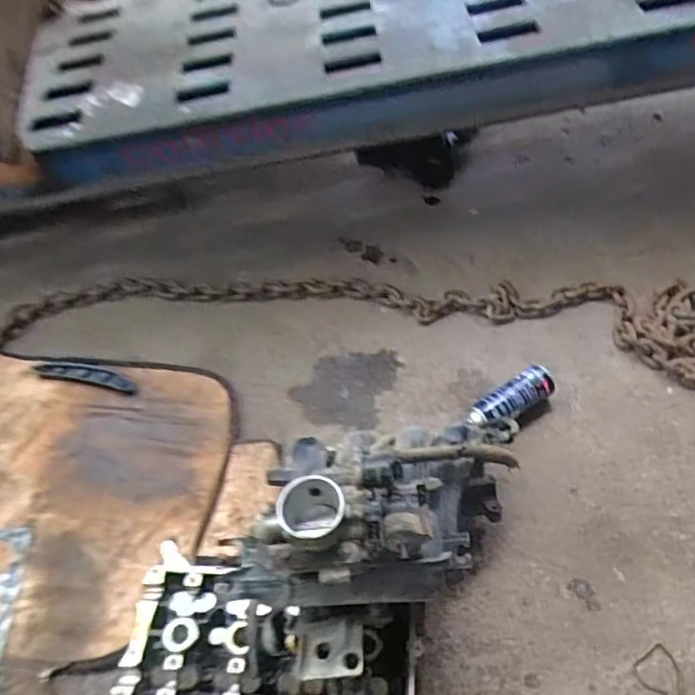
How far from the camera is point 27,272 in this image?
1.405 meters

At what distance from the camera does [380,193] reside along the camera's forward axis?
138.1 centimetres

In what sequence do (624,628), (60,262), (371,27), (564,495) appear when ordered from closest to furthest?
(624,628)
(564,495)
(371,27)
(60,262)

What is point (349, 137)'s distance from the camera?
3.715 feet

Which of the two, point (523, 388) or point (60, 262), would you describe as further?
point (60, 262)

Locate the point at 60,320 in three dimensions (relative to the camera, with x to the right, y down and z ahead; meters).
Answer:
(-0.611, -0.056, 1.265)

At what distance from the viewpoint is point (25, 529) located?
0.938 meters

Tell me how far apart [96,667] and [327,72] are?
42.03 inches

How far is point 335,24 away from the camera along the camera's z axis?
1.258 metres

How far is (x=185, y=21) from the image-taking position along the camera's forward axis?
5.432ft

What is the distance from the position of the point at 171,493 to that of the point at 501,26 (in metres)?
0.992

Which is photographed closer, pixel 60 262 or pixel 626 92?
pixel 626 92

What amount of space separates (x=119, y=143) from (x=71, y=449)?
1.988 ft

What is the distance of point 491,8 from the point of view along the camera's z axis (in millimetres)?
1078

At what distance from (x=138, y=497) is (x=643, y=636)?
77.8 centimetres

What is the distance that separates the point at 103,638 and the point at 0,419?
1.582ft

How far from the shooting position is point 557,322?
1087 mm

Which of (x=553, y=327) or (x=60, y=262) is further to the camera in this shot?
(x=60, y=262)

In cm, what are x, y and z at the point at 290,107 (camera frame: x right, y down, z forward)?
(-10.4, -44.3, 108.8)

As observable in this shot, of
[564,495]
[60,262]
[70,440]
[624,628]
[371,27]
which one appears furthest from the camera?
[60,262]

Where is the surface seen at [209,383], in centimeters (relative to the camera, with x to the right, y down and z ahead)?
(-25.6, 6.9, 108.3)

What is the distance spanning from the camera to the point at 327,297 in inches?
46.93

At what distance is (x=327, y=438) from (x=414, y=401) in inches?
6.64
